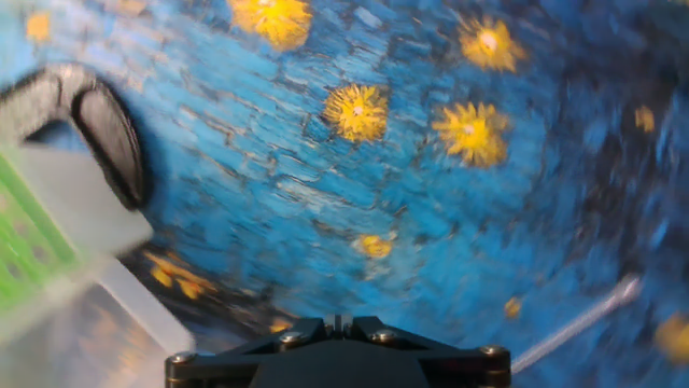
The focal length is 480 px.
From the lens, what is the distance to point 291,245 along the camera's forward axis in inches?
15.62

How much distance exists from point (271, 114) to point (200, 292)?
0.155 meters

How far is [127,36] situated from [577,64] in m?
0.360

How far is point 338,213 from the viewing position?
39.6 centimetres

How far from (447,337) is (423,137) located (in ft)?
0.545

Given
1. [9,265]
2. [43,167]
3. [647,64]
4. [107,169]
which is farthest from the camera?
[647,64]

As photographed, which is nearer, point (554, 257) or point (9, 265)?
point (9, 265)

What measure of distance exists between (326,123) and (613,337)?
29.6 cm

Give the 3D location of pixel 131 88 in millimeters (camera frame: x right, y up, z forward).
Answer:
(-171, 79, 387)

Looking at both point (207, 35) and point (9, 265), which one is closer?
point (9, 265)

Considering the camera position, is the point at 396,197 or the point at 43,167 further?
the point at 396,197

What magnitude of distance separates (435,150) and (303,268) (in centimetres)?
14.5

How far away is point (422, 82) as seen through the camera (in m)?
0.393

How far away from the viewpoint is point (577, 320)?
40.5cm

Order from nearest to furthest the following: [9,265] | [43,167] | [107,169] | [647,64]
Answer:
[9,265], [43,167], [107,169], [647,64]

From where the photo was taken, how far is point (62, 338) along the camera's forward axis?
1.282 feet

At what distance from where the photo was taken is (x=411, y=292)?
40.1 centimetres

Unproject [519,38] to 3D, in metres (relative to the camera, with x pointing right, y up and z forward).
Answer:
(0.139, 0.122, 0.394)

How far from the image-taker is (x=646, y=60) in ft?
1.304

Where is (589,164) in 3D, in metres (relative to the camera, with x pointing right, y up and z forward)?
(0.198, 0.020, 0.400)

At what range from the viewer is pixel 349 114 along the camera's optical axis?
15.48 inches

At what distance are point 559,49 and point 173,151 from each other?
0.321 meters

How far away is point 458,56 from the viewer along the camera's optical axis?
39.3 cm
